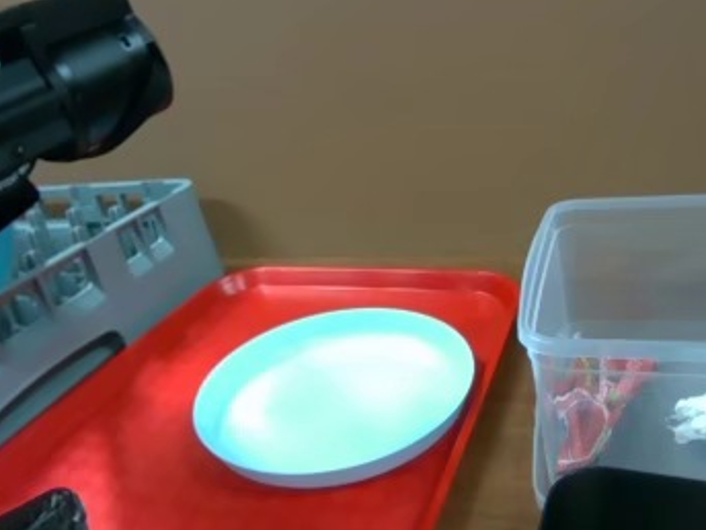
- camera depth of the pale blue plate near (335, 395): 45.6 centimeters
- the point at (220, 183) depth from viewpoint: 68.9 centimeters
- depth of the point at (138, 114): 33.5 centimeters
- lens-to-point at (485, 192) distance: 59.1 centimeters
- closer to camera (the point at (464, 74) vs the point at (702, 524)): the point at (702, 524)
- distance camera to the point at (460, 461): 37.5 centimeters
- the point at (356, 13) distance to camera: 56.5 centimeters
